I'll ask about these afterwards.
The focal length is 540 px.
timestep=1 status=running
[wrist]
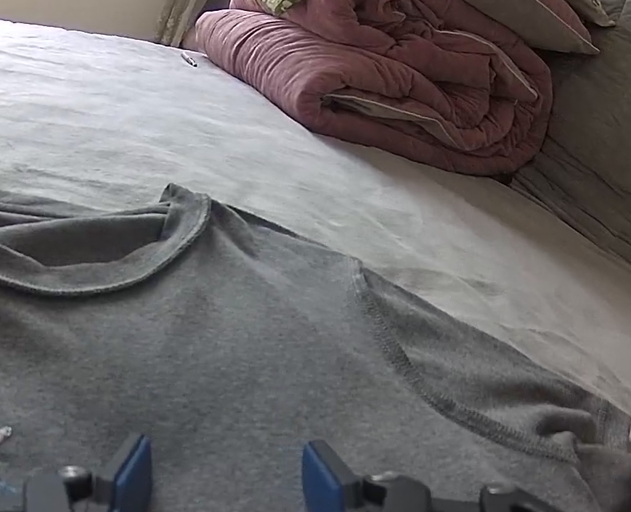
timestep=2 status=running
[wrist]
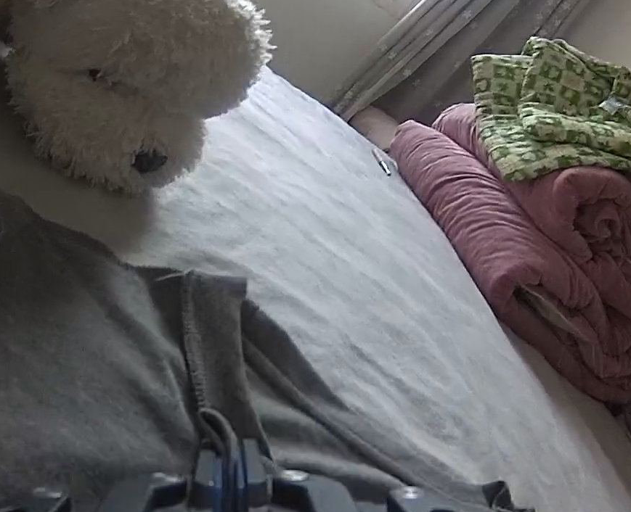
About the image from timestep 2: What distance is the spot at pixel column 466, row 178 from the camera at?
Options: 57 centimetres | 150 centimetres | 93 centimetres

93 centimetres

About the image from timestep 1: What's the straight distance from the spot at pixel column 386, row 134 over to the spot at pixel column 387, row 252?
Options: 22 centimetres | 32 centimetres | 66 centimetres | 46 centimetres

46 centimetres

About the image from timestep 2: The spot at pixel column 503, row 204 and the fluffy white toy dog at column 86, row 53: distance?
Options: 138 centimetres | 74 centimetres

74 centimetres

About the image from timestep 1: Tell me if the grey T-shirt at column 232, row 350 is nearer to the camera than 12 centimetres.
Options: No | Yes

No

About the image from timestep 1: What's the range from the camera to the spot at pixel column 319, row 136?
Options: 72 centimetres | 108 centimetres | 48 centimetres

72 centimetres

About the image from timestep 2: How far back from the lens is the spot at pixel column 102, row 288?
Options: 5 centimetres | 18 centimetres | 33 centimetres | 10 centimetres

18 centimetres

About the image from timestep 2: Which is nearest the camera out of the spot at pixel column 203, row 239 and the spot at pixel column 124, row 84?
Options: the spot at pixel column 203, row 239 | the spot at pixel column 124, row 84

the spot at pixel column 124, row 84

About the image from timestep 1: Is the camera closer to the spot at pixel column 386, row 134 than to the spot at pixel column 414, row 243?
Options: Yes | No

No

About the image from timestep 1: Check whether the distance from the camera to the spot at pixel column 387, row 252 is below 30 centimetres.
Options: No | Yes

No

